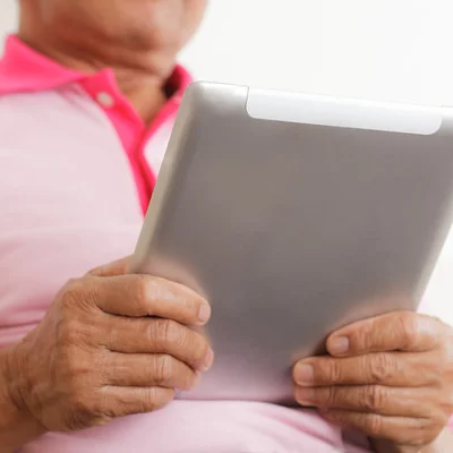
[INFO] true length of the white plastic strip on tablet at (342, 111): 11 centimetres.
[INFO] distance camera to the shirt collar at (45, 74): 91 centimetres.
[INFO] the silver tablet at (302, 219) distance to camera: 67 centimetres.
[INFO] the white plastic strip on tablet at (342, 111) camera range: 64 centimetres.
